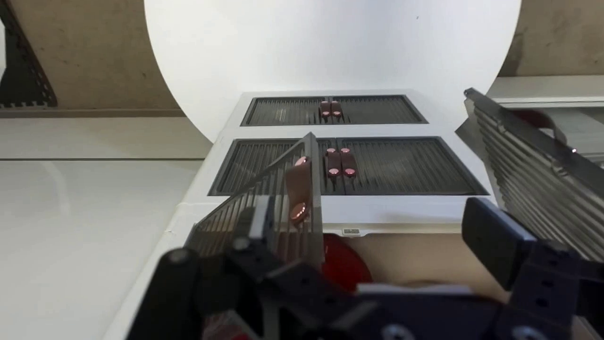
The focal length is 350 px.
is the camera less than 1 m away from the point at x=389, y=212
Yes

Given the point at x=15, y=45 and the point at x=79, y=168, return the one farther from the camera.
point at x=15, y=45

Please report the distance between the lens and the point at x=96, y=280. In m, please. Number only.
0.741

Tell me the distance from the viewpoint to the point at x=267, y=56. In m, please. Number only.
0.900

